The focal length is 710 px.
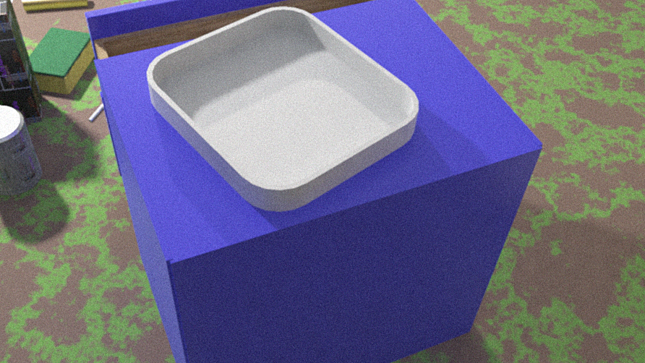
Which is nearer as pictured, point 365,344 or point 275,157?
point 275,157

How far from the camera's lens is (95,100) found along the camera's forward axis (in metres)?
1.147

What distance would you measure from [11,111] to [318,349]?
0.539m

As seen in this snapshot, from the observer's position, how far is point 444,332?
86.5cm

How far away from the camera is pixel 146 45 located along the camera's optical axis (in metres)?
0.807

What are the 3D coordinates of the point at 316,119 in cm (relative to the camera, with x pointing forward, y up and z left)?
(65.8, 5.7, 0.6)

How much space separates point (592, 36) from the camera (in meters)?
1.332

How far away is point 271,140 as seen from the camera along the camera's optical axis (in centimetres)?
63.7

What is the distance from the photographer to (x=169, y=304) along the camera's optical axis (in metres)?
0.655

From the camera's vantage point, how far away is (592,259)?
98.3 cm

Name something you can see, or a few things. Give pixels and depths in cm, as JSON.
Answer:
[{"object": "sponge", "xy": [61, 59], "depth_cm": 114.8}, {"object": "tray", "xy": [282, 105], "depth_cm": 66.8}]

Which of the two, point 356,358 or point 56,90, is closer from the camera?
point 356,358

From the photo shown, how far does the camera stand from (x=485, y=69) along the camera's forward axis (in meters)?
1.250

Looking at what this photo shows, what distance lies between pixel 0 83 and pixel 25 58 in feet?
0.173

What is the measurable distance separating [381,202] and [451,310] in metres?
0.276

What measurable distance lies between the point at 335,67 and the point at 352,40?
5.3 centimetres

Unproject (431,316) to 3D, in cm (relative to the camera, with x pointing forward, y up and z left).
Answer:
(81.5, -15.4, -12.4)
